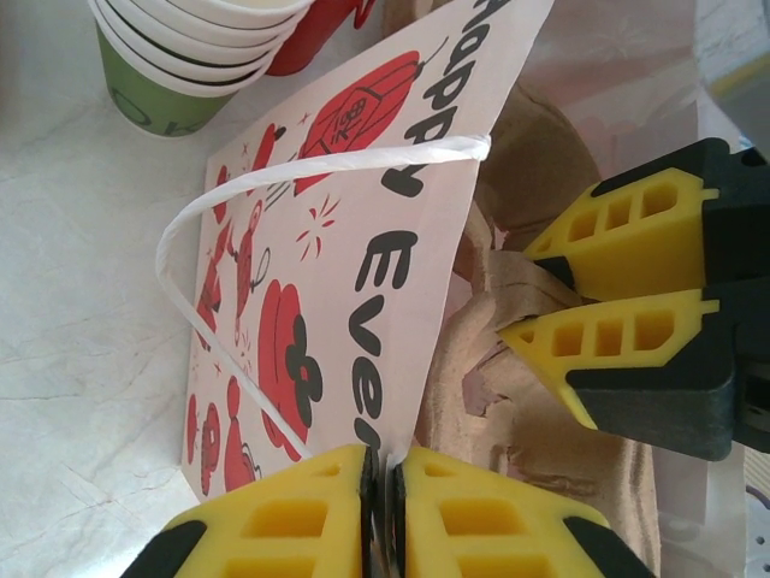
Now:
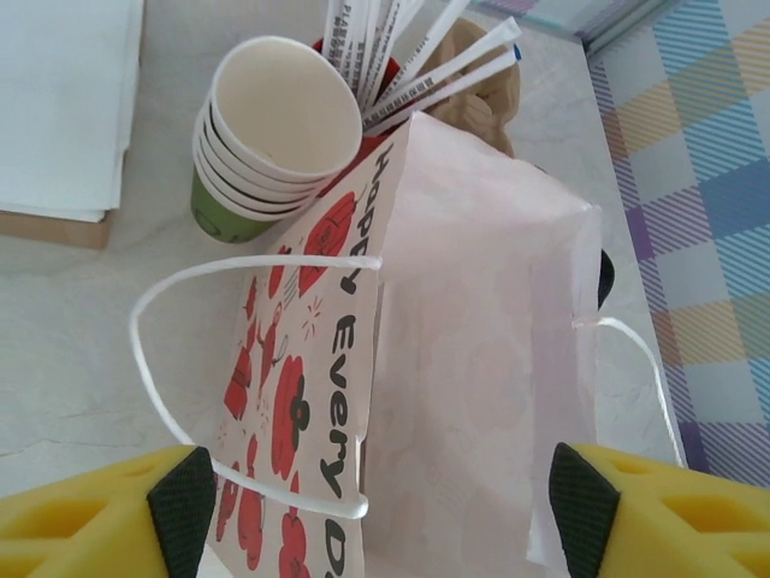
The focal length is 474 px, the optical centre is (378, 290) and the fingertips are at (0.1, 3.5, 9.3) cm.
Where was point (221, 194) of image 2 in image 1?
[145, 61]
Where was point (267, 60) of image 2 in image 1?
out of view
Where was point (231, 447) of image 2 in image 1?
[205, 383]
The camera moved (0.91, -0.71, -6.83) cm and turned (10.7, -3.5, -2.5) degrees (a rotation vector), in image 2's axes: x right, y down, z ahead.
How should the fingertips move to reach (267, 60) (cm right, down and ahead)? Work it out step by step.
In image 1: out of view, so can't triangulate
Depth by eye ~ 28.0 cm
Right of the camera = (x - centre x) * depth / focal length = (267 - 378) * 28.0 / 474 = -6.6 cm
Down from the camera = (y - centre y) * depth / focal length = (60 - 290) * 28.0 / 474 = -13.6 cm
Offset = (right, down, depth) - fingertips = (-6.6, -13.6, 28.0) - (0.1, 3.5, 9.3) = (-6.7, -17.1, 18.7) cm
Would the fingertips close on that exact spot? no
